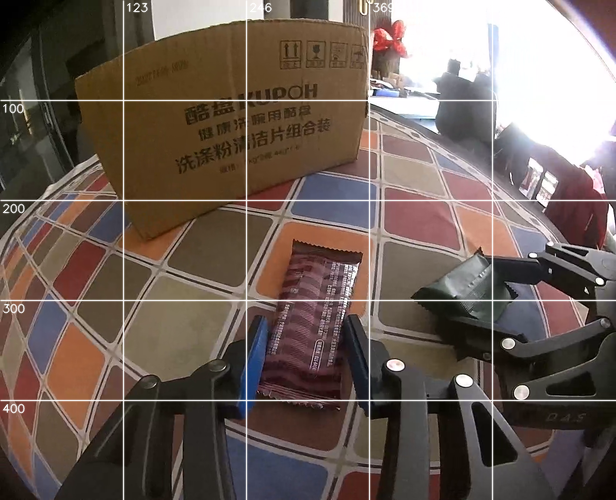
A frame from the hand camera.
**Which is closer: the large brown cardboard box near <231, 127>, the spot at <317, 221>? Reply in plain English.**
Should be the large brown cardboard box near <231, 127>.

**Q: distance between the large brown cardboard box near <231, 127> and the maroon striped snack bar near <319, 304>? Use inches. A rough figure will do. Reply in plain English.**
Roughly 5 in in a straight line.

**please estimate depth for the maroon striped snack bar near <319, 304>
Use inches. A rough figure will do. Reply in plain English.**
It's about 5 in away.

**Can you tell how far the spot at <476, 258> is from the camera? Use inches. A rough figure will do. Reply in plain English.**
The spot at <476, 258> sits about 5 in away.

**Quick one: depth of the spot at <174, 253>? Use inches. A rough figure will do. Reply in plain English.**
It's 6 in away.

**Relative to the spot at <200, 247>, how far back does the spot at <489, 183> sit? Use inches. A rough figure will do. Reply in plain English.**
3 in.

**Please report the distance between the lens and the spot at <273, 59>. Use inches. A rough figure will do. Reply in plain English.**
Looks like 5 in.

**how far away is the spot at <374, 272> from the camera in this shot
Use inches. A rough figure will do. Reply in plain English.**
Depth: 6 in.

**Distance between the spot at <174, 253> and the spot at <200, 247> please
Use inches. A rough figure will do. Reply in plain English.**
About 1 in apart.

